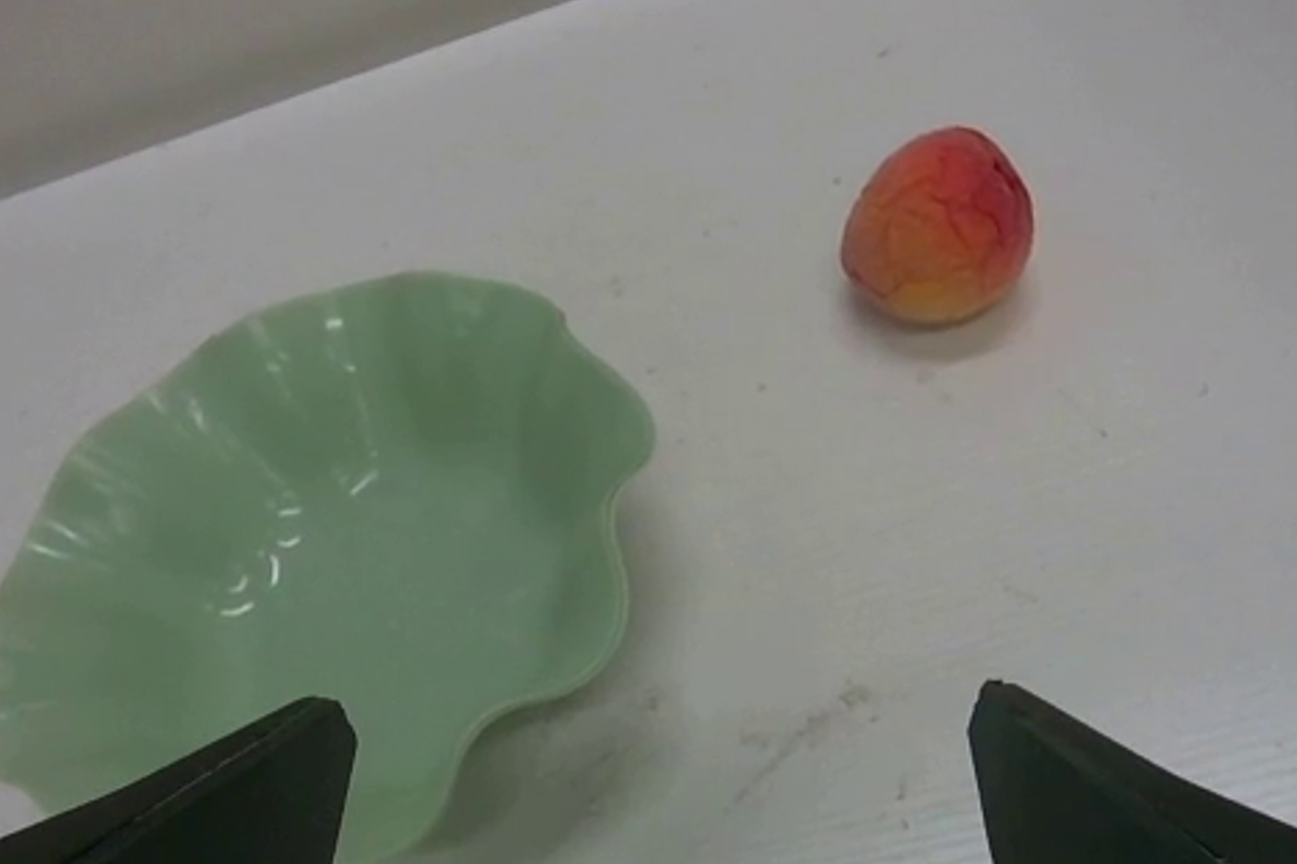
[request] Is the round red-orange peach closer to the image's right edge than to its left edge?
[reply] yes
[request] Hooking the round red-orange peach and towing it leftward across the picture would take it which way, away from the centre or toward the centre?
[reply] toward the centre
